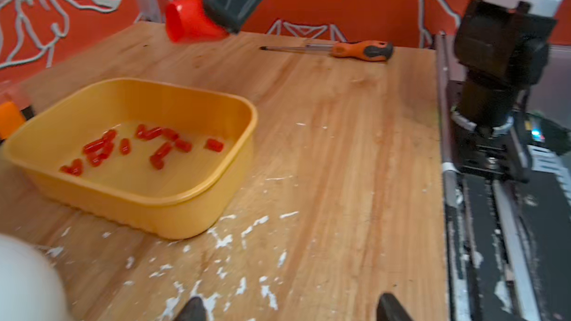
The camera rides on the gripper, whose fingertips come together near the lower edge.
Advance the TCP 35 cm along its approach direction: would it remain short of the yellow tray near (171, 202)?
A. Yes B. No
B.
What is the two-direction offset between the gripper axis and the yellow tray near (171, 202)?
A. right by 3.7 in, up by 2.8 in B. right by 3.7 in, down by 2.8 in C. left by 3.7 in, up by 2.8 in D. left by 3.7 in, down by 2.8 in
D.
